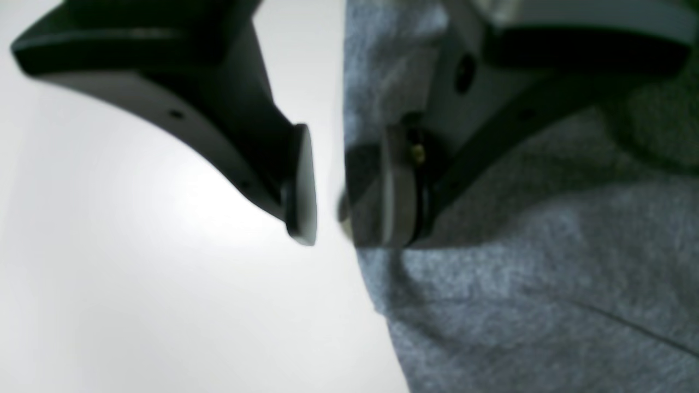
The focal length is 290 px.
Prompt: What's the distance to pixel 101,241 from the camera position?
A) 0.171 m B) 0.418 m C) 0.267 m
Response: A

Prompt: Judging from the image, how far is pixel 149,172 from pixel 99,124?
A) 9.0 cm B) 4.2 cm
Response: B

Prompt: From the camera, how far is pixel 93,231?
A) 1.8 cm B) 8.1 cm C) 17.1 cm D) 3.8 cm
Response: C

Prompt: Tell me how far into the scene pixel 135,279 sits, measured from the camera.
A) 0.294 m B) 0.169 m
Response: B

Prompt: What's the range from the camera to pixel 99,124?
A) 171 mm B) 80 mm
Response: A

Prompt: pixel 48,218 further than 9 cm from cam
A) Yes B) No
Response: A

